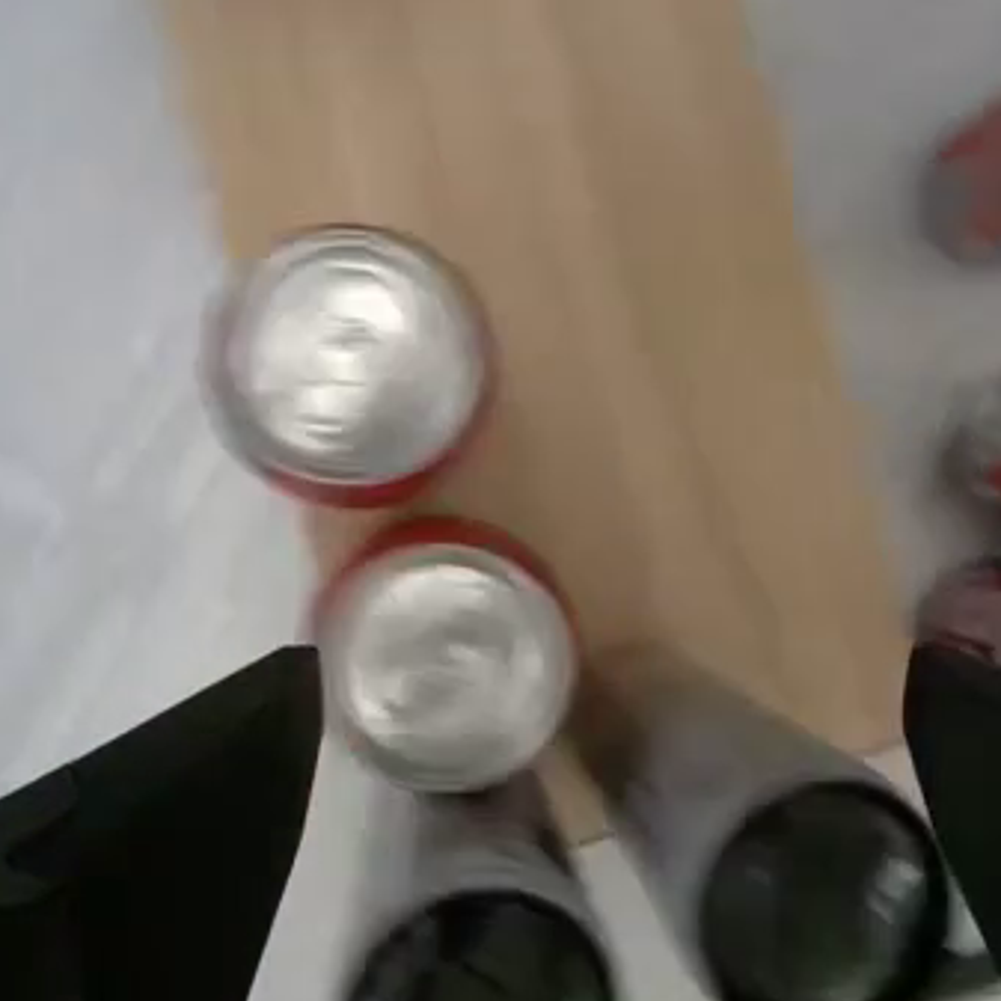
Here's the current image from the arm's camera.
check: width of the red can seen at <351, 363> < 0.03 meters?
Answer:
No.
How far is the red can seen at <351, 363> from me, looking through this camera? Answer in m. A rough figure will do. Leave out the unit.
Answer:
0.20
